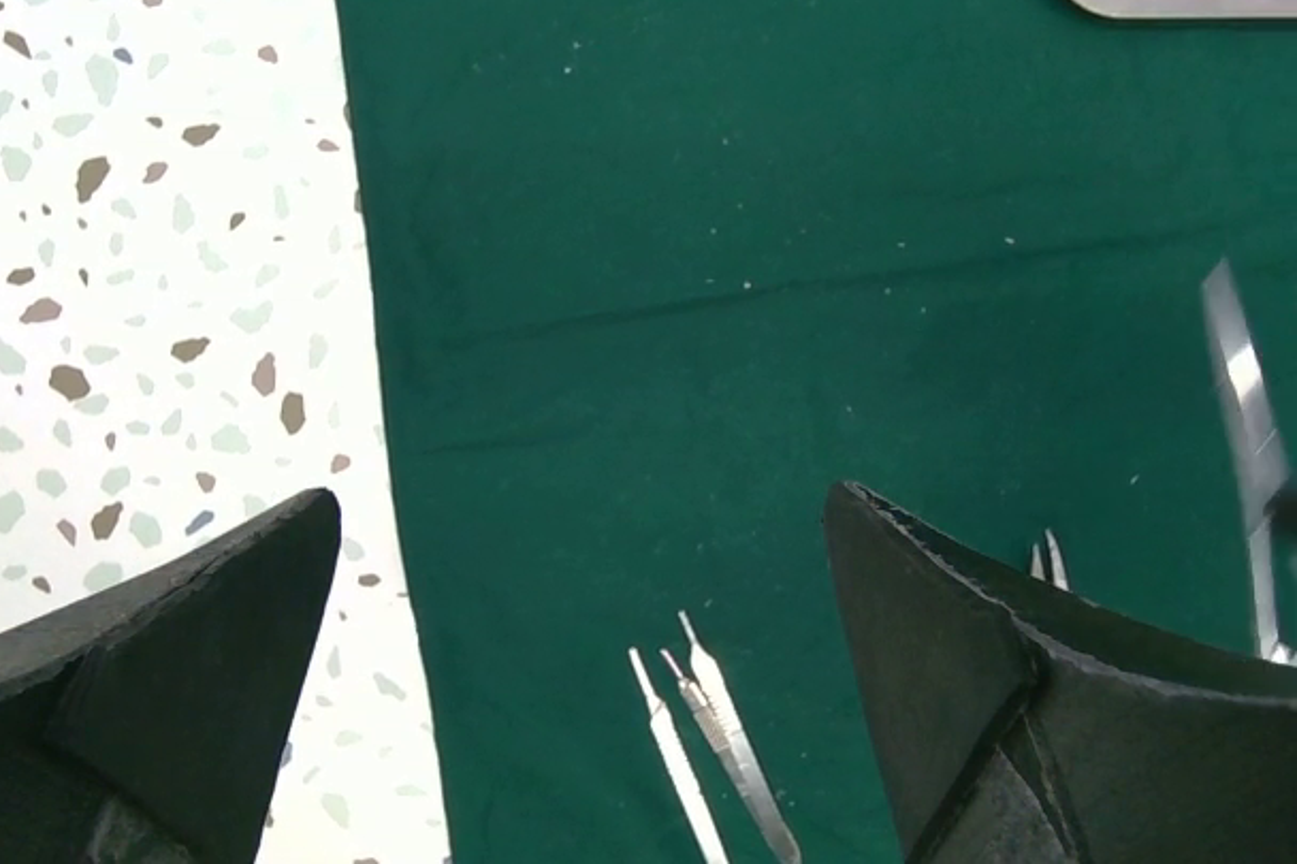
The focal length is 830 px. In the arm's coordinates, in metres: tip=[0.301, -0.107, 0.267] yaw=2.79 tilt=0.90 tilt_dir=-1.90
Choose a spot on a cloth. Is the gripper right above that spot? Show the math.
Cloth: at (769, 193)
Going straight down, the gripper lands at: (615, 442)
Gap right in the picture ≈ 0.074 m
Gap up in the picture ≈ 0.121 m
Picture right, in the arm's axes = (cos(yaw), sin(yaw)) = (cos(2.79), sin(2.79)) = (-0.939, 0.344)
Picture up, in the arm's axes = (-sin(yaw), cos(yaw)) = (-0.344, -0.939)
Move = gap right · picture right + gap up · picture up = 0.074 · (-0.939, 0.344) + 0.121 · (-0.344, -0.939) = (-0.111, -0.088) m
New position = tip + move = (0.301, -0.107) + (-0.111, -0.088) = (0.190, -0.195) m
Distance to move = √((-0.111)² + (-0.088)²) = 0.142 m
Lined up (within 0.02 m)? 0.142 ≥ 0.02, so no
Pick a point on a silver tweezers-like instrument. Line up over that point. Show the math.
Silver tweezers-like instrument: at (702, 688)
Going straight down, the gripper lands at: (615, 442)
Gap right in the picture ≈ 0.041 m
Gap up in the picture ≈ -0.116 m
Picture right, in the arm's axes = (cos(yaw), sin(yaw)) = (cos(2.79), sin(2.79)) = (-0.939, 0.344)
Picture up, in the arm's axes = (-sin(yaw), cos(yaw)) = (-0.344, -0.939)
Move = gap right · picture right + gap up · picture up = 0.041 · (-0.939, 0.344) + (-0.116) · (-0.344, -0.939) = (0.001, 0.123) m
New position = tip + move = (0.301, -0.107) + (0.001, 0.123) = (0.302, 0.016) m
Distance to move = √(0.001² + 0.123²) = 0.123 m
Lined up already (within 0.02 m)? 0.123 ≥ 0.02, so no
